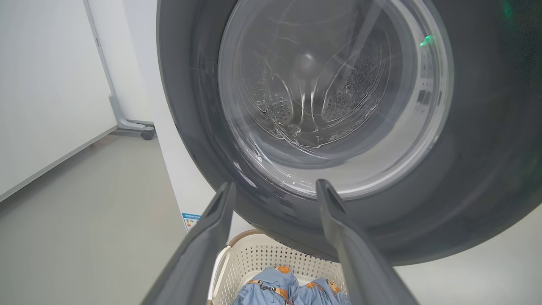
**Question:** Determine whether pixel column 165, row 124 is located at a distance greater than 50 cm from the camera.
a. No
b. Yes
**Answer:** a

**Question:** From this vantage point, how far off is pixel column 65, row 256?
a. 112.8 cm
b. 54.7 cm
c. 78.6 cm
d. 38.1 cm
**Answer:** b

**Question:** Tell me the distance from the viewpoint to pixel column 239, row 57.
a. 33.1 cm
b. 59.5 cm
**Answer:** a

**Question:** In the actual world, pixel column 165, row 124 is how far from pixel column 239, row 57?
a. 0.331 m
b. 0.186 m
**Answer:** b

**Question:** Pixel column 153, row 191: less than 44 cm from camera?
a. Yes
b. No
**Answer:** b

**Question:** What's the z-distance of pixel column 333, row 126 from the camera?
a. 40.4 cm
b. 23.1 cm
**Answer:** a

